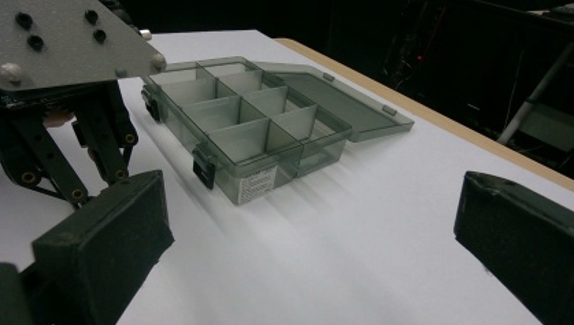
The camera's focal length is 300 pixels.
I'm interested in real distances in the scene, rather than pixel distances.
direct distance pixel 39,59–pixel 240,299 - 15 centimetres
d(pixel 326,45, pixel 392,280) - 152 centimetres
pixel 267,254 depth value - 21 centimetres
pixel 240,299 depth - 18 centimetres
depth to pixel 326,45 - 156 centimetres
distance camera to pixel 437,265 - 22 centimetres
